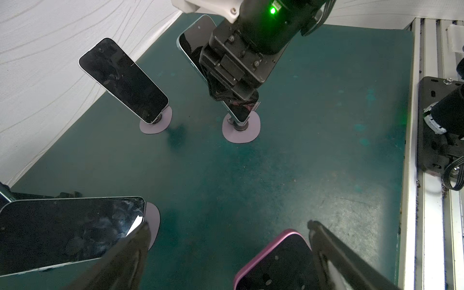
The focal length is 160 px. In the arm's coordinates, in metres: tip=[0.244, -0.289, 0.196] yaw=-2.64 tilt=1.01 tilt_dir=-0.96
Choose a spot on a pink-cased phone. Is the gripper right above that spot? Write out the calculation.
Pink-cased phone: pixel (287, 233)
Going straight down, the gripper lands at: (248, 239)
Error right in the picture ≈ 0.041 m
Error up in the picture ≈ 0.002 m
Picture right, in the arm's axes = (cos(yaw), sin(yaw)) = (cos(-2.64), sin(-2.64)) = (-0.877, -0.481)
Picture up, in the arm's axes = (-sin(yaw), cos(yaw)) = (0.481, -0.877)
Move = error right × picture right + error up × picture up = 0.041 × (-0.877, -0.481) + 0.002 × (0.481, -0.877) = (-0.035, -0.021) m
Target = tip + move = (0.244, -0.289) + (-0.035, -0.021) = (0.209, -0.310) m
Distance to move = √((-0.035)² + (-0.021)²) = 0.041 m
Lined up (within 0.02 m)? 0.041 ≥ 0.02, so no
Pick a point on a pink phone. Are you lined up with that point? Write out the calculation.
Pink phone: pixel (281, 268)
Going straight down, the gripper lands at: (248, 239)
Error right in the picture ≈ 0.033 m
Error up in the picture ≈ -0.021 m
Picture right, in the arm's axes = (cos(yaw), sin(yaw)) = (cos(-2.64), sin(-2.64)) = (-0.877, -0.481)
Picture up, in the arm's axes = (-sin(yaw), cos(yaw)) = (0.481, -0.877)
Move = error right × picture right + error up × picture up = 0.033 × (-0.877, -0.481) + (-0.021) × (0.481, -0.877) = (-0.039, 0.003) m
Target = tip + move = (0.244, -0.289) + (-0.039, 0.003) = (0.205, -0.286) m
Distance to move = √((-0.039)² + 0.003²) = 0.039 m
Lined up (within 0.02 m)? 0.039 ≥ 0.02, so no
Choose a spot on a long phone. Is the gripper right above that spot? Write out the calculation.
Long phone: pixel (105, 62)
Going straight down, the gripper lands at: (248, 239)
Error right in the picture ≈ -0.218 m
Error up in the picture ≈ 0.246 m
Picture right, in the arm's axes = (cos(yaw), sin(yaw)) = (cos(-2.64), sin(-2.64)) = (-0.877, -0.481)
Picture up, in the arm's axes = (-sin(yaw), cos(yaw)) = (0.481, -0.877)
Move = error right × picture right + error up × picture up = -0.218 × (-0.877, -0.481) + 0.246 × (0.481, -0.877) = (0.310, -0.111) m
Target = tip + move = (0.244, -0.289) + (0.310, -0.111) = (0.554, -0.400) m
Distance to move = √(0.310² + (-0.111)²) = 0.329 m
Lined up (within 0.02 m)? 0.329 ≥ 0.02, so no
